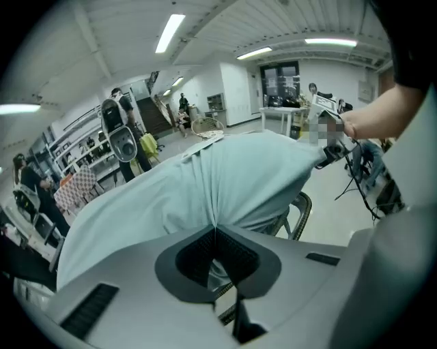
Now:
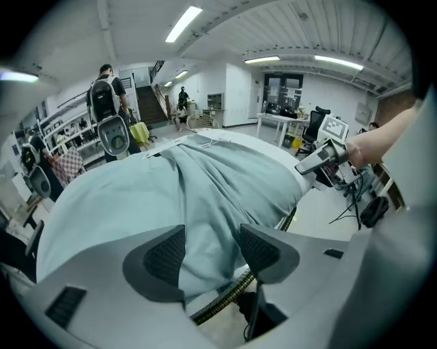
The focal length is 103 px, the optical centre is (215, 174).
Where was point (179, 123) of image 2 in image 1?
[183, 129]
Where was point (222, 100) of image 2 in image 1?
[223, 100]
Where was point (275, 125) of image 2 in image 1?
[279, 117]
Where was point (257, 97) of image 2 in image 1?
[257, 92]
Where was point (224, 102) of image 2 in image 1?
[225, 102]
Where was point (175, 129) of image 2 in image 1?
[180, 136]
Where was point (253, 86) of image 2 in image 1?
[251, 81]
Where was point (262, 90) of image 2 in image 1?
[260, 83]
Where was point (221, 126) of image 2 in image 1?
[225, 126]
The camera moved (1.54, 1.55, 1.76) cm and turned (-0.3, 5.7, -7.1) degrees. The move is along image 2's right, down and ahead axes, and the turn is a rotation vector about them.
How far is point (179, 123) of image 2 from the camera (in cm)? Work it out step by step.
Same point in image 1: (183, 129)
Lens distortion: too large to triangulate
Estimated depth ≈ 342.8 cm
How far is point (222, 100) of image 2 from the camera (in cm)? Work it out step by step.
Same point in image 1: (223, 100)
Lens distortion: too large to triangulate
Estimated depth ≈ 324.7 cm
